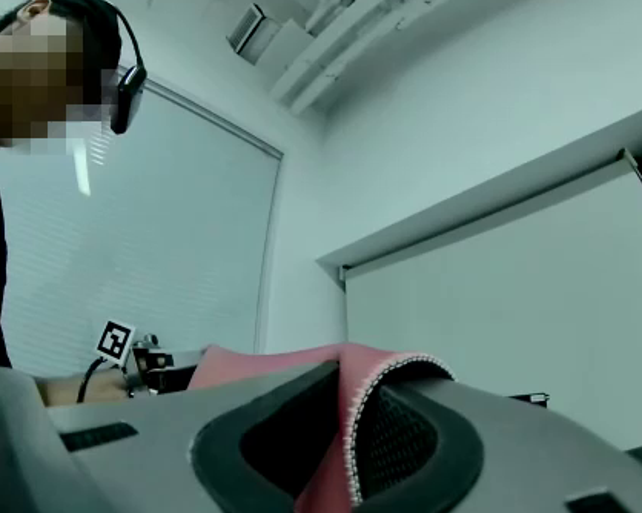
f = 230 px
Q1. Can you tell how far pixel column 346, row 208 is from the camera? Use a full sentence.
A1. The depth of pixel column 346, row 208 is 43.9 inches.

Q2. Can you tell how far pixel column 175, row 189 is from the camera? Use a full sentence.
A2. The depth of pixel column 175, row 189 is 32.7 inches.

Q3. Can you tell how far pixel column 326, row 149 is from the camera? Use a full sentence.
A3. The depth of pixel column 326, row 149 is 58.5 inches.

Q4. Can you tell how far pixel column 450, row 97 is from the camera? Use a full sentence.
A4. The depth of pixel column 450, row 97 is 31.0 inches.

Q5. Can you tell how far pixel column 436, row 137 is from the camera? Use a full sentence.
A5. The depth of pixel column 436, row 137 is 31.5 inches.

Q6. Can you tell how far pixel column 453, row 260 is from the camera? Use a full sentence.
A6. The depth of pixel column 453, row 260 is 30.3 inches.

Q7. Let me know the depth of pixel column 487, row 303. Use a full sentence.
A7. The camera depth at pixel column 487, row 303 is 25.1 inches.

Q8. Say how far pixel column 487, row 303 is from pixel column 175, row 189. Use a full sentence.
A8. Going straight from pixel column 487, row 303 to pixel column 175, row 189 covers 47.3 inches.

